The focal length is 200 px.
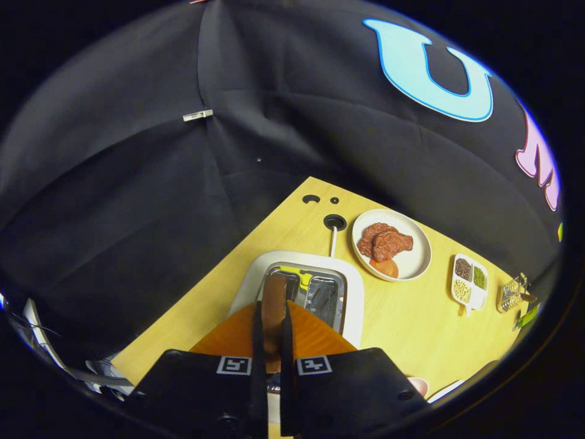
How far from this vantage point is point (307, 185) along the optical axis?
58.1cm

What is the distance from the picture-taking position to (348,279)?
0.19 m

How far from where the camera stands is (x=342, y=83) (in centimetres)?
37.7

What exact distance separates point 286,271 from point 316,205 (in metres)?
0.34

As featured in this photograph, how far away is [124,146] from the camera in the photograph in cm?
36.7

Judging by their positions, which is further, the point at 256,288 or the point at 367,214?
the point at 367,214

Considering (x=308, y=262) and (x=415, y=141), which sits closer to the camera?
(x=308, y=262)

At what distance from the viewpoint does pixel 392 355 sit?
23.6 cm

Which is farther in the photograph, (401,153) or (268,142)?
(268,142)

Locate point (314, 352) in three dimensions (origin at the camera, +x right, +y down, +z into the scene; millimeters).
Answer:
(13, 74, 77)

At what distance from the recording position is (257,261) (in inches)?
7.88

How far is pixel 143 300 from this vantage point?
0.55 meters

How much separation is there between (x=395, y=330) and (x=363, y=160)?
48.3 centimetres

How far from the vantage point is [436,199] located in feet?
1.49

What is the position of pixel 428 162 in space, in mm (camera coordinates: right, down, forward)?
(351, -169, 404)

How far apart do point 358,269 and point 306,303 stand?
0.24 m

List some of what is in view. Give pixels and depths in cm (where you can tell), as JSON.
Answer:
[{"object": "round plate", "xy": [419, 259], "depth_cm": 38.0}, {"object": "small divided dish", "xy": [468, 281]}, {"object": "desk", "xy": [416, 323], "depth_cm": 27.9}, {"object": "toaster", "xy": [300, 289], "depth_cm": 17.9}]

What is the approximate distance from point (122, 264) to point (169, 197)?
0.31 metres
